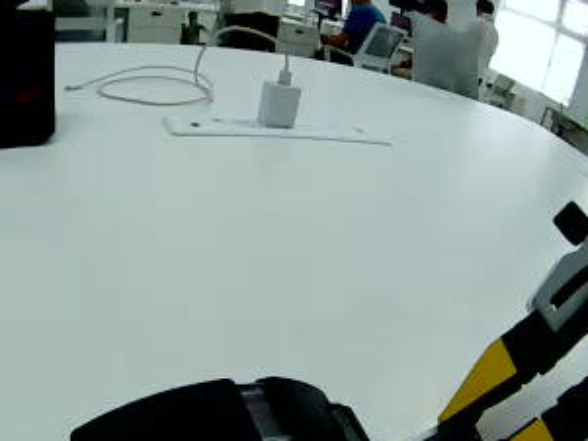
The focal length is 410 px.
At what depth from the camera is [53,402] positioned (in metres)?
0.138

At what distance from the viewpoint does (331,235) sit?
30.5 centimetres

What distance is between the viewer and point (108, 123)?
0.395 m

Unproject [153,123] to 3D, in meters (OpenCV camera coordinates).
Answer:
(-0.147, -0.106, 0.419)

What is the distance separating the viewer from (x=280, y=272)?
0.830ft

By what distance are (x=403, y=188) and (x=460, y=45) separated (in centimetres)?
159.8

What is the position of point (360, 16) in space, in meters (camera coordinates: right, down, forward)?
(0.559, -1.570, 2.918)

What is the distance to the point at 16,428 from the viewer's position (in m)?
0.122

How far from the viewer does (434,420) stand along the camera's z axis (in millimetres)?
182

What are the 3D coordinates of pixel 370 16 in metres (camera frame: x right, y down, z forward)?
(0.623, -1.540, 2.855)

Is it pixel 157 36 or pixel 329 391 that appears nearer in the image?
pixel 329 391

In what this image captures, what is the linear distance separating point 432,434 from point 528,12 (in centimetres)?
659.9

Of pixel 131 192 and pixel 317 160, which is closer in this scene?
pixel 131 192

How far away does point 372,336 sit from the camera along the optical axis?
223 mm

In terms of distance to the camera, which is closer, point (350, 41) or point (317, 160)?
point (317, 160)

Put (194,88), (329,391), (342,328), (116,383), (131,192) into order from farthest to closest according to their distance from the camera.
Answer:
(194,88) → (131,192) → (342,328) → (329,391) → (116,383)

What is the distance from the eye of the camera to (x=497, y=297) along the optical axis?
293mm

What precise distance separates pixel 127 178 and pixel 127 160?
1.24 inches

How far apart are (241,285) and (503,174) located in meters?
0.531

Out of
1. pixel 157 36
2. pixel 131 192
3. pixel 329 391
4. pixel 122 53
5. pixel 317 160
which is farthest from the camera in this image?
pixel 157 36

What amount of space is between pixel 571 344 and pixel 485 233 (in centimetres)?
24.4

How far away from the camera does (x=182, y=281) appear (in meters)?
0.223

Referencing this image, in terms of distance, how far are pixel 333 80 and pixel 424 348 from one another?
73.6 centimetres
